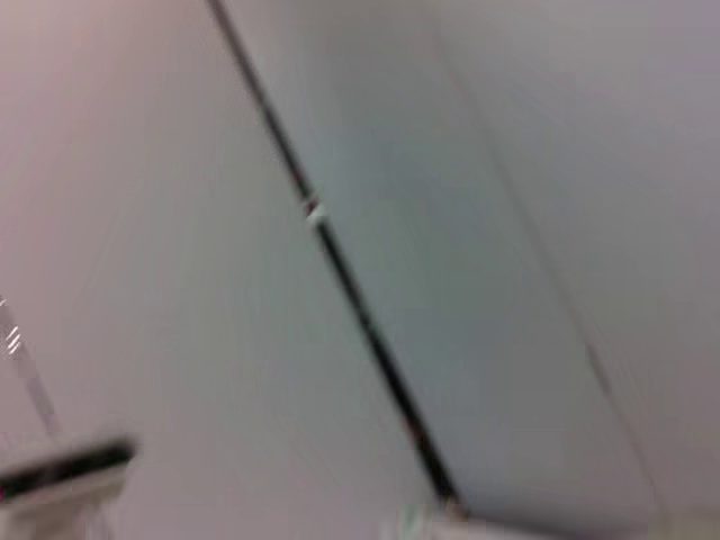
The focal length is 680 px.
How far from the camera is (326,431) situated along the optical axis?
2.920 feet

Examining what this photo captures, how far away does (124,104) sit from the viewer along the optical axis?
84.6 centimetres

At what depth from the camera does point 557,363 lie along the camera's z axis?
62.6cm

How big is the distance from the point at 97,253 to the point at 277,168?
9.94 inches

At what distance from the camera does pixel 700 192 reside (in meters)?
0.44

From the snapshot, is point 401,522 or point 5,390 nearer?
point 5,390

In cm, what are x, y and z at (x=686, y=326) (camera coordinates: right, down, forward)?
(22.6, 4.0, 48.8)

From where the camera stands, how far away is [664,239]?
47.5cm

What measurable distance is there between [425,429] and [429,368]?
11.9 centimetres

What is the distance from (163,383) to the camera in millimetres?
816

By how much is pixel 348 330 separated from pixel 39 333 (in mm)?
374

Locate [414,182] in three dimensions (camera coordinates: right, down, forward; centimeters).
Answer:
(4.9, -9.2, 71.1)

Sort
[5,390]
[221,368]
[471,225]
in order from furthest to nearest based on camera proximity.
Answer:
[221,368], [5,390], [471,225]

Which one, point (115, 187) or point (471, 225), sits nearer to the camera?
point (471, 225)

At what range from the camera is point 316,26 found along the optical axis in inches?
29.77

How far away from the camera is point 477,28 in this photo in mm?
549

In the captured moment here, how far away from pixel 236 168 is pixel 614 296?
1.745ft

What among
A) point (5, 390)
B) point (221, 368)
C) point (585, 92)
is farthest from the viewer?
point (221, 368)

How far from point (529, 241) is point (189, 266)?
1.453 feet

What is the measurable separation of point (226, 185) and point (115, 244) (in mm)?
157

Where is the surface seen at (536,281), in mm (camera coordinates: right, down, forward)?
(150, 10, 606)

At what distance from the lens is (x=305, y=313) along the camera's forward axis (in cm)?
90.1

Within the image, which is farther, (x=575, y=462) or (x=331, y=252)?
(x=331, y=252)
